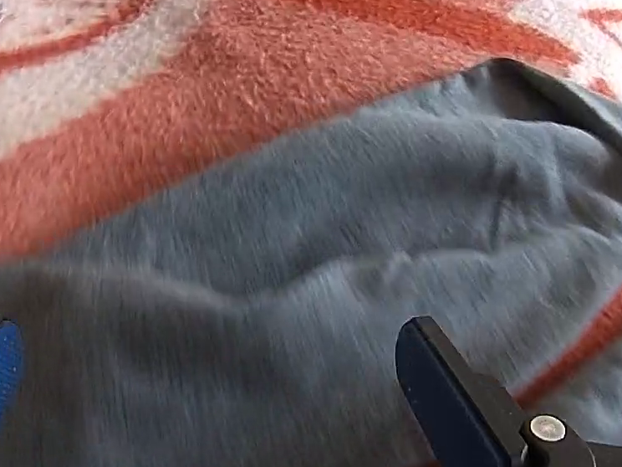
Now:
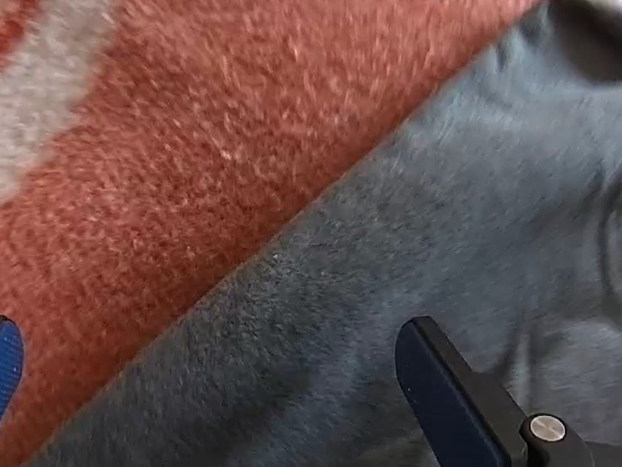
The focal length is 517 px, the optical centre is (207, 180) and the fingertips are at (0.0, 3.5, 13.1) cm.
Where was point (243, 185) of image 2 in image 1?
[256, 123]
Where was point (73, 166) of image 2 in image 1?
[153, 92]
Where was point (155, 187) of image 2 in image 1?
[202, 114]
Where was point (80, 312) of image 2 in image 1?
[135, 170]
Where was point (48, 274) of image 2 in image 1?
[121, 145]
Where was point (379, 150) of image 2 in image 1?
[341, 115]
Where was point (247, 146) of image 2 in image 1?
[264, 103]
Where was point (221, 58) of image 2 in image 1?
[261, 54]
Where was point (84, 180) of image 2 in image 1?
[158, 100]
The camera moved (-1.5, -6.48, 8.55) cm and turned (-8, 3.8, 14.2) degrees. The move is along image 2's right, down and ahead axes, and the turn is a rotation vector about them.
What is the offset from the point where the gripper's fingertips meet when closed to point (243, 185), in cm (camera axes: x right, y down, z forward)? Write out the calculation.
In image 1: (256, 123)
Lens distortion: small
With the camera's turn undone = (256, 123) rotated by (8, -3.8, -14.2) degrees = (198, 43)
Shift in y = 43 - 185 = -142 px
Pixels from centre = 43 - 180 = -137 px
Depth = (focal length * move down - pixels from centre * move ahead) / shift = (517 * (-6.48) - (-137) * 8.55) / (-142) = (-3350.16 - (-1171.35)) / (-142) = -2178.81 / (-142) = 15.3 cm
Right of the camera = (x - centre x) * depth / focal length = (243 - 207) * 15.3 / 517 = 1.1 cm
Down from the camera = (y - centre y) * depth / focal length = (185 - 180) * 15.3 / 517 = 0.1 cm
From the fingertips = (right, down, depth) - fingertips = (1.1, 0.1, 15.3) - (0.0, 3.5, 13.1) = (1.1, -3.4, 2.2) cm
Between the fingers? no
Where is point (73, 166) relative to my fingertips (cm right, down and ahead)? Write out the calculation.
In image 1: (153, 92)
Lens distortion: small
With the camera's turn undone = (153, 92) rotated by (8, -3.8, -14.2) degrees = (86, 36)
Shift in y = 36 - 166 = -130 px
Pixels from centre = 36 - 180 = -144 px
Depth = (focal length * move down - pixels from centre * move ahead) / shift = (517 * (-6.48) - (-144) * 8.55) / (-130) = (-3350.16 - (-1231.2)) / (-130) = -2118.96 / (-130) = 16.3 cm
Right of the camera = (x - centre x) * depth / focal length = (73 - 207) * 16.3 / 517 = -4.2 cm
Down from the camera = (y - centre y) * depth / focal length = (166 - 180) * 16.3 / 517 = -0.4 cm
From the fingertips = (right, down, depth) - fingertips = (-4.2, -0.4, 16.3) - (0.0, 3.5, 13.1) = (-4.2, -3.9, 3.2) cm
Between the fingers? no
